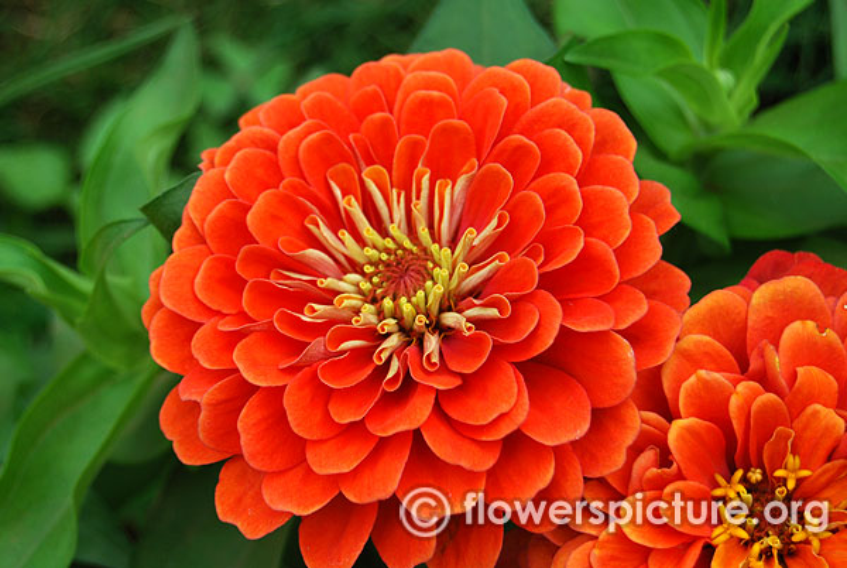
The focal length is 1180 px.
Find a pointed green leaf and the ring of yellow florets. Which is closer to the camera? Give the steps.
Pointed green leaf: at (140, 154), depth ≈ 23.2 cm
Ring of yellow florets: at (407, 263), depth ≈ 19.0 cm
Depths: 19.0 < 23.2
Closer to the camera: ring of yellow florets
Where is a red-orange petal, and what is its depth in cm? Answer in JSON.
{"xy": [596, 363], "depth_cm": 16.4}
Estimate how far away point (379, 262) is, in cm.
19.1
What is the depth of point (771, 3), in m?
0.200
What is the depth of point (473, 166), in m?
0.180
